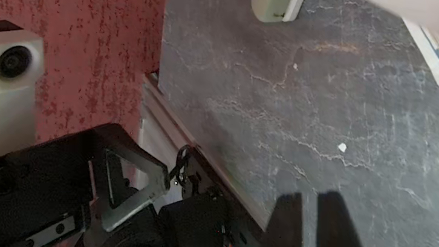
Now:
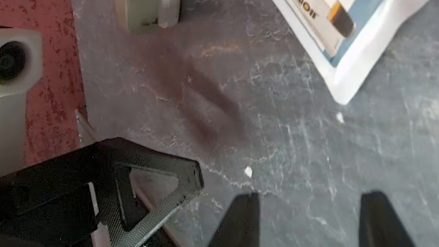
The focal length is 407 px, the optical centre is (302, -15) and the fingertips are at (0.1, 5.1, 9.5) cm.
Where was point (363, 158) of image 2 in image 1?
out of view
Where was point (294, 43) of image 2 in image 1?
[414, 54]
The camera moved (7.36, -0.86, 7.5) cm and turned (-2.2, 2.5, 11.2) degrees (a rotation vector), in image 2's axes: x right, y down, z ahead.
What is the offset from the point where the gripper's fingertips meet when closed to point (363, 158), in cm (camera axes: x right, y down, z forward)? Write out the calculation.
Same point in image 1: out of view, so can't triangulate
Estimated depth ≈ 18.0 cm
Right of the camera ≈ 2.7 cm
Down from the camera ≈ 7.1 cm
From the fingertips = (right, down, depth) - fingertips = (2.7, 7.1, 18.0) - (0.1, 5.1, 9.5) = (2.6, 2.0, 8.5) cm
Would the fingertips close on that exact spot? no
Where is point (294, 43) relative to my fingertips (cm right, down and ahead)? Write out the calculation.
Same point in image 1: (414, 54)
Lens distortion: small
Corrected for the turn = (414, 54) rotated by (2.2, -2.5, -11.2) degrees = (404, 16)
Parallax in x = 404 - 294 = 110 px
Pixels from centre = 404 - 302 = 102 px
Depth = (focal length * move right - pixels from centre * move ahead) / parallax = (407 * 7.36 - 102 * 7.5) / 110 = (2995.52 - 765) / 110 = 2230.52 / 110 = 20.3 cm
Right of the camera ≈ -0.4 cm
Down from the camera ≈ 2.7 cm
From the fingertips = (right, down, depth) - fingertips = (-0.4, 2.7, 20.3) - (0.1, 5.1, 9.5) = (-0.5, -2.4, 10.8) cm
Would the fingertips close on that exact spot? no
